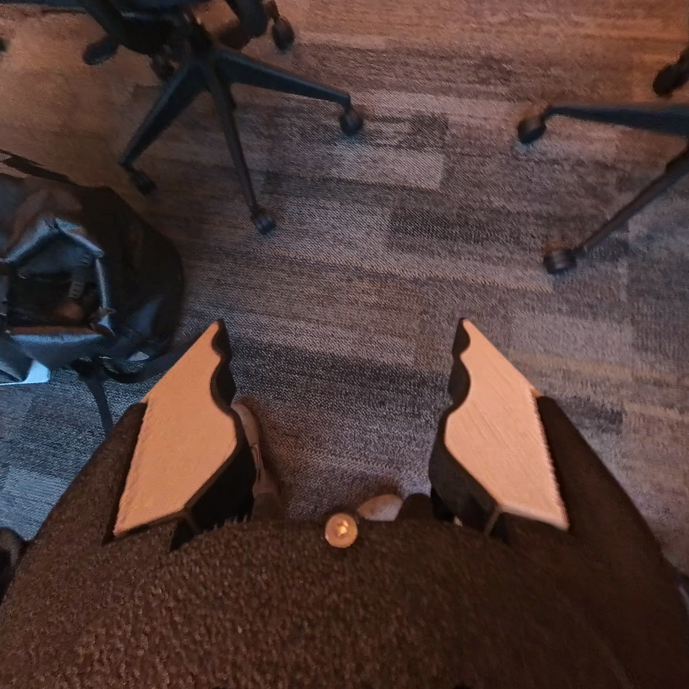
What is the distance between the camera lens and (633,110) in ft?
2.123

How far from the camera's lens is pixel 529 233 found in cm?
76.9

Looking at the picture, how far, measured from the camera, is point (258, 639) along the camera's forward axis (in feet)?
0.132

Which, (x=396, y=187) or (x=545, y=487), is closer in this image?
(x=545, y=487)

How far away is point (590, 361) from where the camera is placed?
2.319 feet

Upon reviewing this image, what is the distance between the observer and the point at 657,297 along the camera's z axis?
28.35 inches

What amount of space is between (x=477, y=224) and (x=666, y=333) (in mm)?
524

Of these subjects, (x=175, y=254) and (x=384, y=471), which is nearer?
(x=384, y=471)

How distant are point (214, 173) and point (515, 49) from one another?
0.970 meters

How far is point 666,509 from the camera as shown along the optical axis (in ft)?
2.115

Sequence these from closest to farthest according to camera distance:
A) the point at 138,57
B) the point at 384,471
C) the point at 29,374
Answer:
1. the point at 384,471
2. the point at 29,374
3. the point at 138,57

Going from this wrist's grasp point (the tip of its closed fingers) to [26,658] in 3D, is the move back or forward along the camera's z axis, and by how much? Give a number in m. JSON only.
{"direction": "back", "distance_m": 0.112}

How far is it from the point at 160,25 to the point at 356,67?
65.1 centimetres

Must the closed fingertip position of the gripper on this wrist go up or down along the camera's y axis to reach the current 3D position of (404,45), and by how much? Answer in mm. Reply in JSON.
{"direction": "up", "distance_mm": 909}

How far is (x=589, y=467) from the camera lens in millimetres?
67

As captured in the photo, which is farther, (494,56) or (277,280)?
(494,56)

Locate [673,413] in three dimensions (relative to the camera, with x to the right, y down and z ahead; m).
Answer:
(0.769, 0.161, 0.675)

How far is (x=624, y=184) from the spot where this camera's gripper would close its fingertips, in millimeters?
1056

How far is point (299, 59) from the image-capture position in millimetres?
909

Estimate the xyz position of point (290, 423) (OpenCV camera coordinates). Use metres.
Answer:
(-0.138, 0.200, 0.733)

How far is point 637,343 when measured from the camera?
70.6 centimetres

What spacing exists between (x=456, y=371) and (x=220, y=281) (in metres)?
0.824

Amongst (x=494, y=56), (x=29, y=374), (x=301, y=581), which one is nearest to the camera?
(x=301, y=581)

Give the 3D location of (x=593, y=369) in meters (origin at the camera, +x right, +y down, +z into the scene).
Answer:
(0.605, 0.060, 0.704)

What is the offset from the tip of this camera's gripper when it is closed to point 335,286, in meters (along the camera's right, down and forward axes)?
(-0.024, -0.144, 0.631)

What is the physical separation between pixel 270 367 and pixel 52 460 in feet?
2.028

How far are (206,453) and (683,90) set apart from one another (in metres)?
1.411
